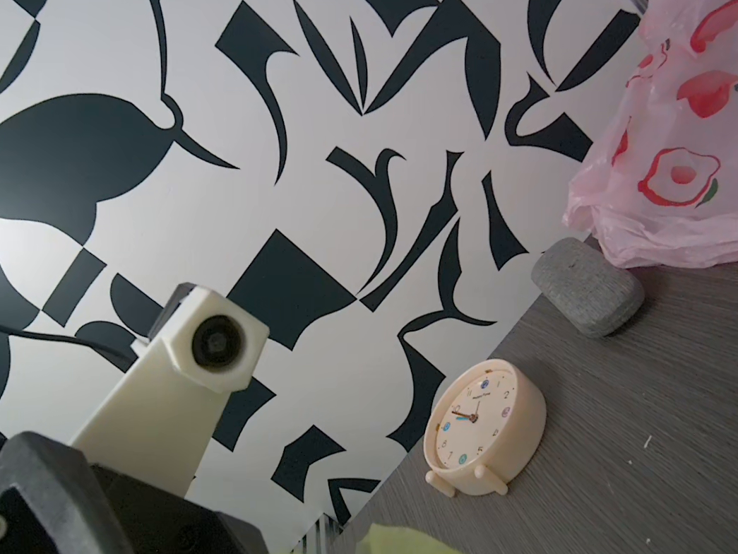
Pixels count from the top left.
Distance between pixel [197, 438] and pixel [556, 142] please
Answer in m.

About 0.583 m

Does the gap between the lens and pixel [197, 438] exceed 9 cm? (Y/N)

Y

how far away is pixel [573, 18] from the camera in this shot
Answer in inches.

About 24.1 in

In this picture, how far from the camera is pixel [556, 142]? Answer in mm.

About 631 mm

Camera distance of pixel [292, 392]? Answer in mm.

About 629 mm

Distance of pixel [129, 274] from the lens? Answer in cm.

About 57.3 cm

